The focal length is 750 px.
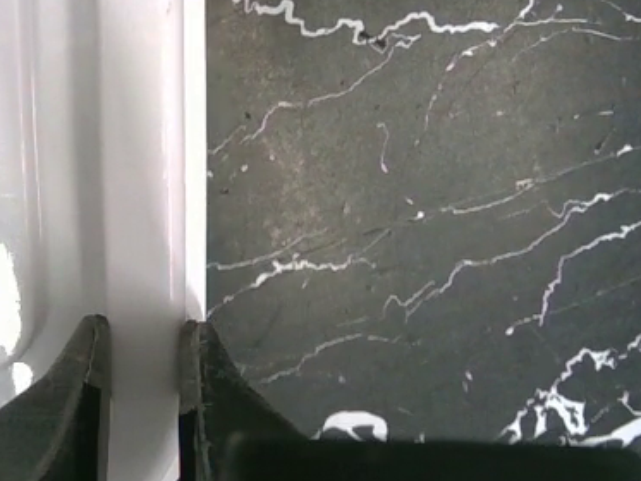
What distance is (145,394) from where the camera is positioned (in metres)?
0.150

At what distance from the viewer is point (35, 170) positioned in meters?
0.158

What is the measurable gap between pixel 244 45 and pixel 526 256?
0.101 metres

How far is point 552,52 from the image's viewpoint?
206 mm

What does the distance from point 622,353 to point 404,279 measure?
2.99 inches

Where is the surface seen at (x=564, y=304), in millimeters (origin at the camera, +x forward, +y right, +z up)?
(233, 70, -19)

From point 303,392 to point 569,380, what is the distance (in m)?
0.083

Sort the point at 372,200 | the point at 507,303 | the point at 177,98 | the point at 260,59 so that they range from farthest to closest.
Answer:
the point at 507,303 > the point at 372,200 > the point at 260,59 > the point at 177,98

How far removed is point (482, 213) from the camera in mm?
216

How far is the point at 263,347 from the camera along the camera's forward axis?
212 mm

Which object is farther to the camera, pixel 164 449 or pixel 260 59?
pixel 260 59

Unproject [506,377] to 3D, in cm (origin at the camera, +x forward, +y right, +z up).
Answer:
(23.6, 5.4, -4.1)

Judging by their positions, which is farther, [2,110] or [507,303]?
[507,303]

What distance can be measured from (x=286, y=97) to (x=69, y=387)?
112 millimetres

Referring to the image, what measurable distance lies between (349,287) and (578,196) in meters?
0.068

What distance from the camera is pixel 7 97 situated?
154mm

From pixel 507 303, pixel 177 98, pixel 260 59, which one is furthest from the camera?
pixel 507 303

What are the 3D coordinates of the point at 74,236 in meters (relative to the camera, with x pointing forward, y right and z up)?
(0.155, -0.053, 0.001)

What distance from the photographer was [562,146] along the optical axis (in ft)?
0.707

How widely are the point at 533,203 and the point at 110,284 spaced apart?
12.5 centimetres

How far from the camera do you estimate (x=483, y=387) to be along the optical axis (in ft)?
0.771

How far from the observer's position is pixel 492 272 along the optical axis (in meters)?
0.223

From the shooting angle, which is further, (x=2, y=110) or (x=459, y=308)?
(x=459, y=308)
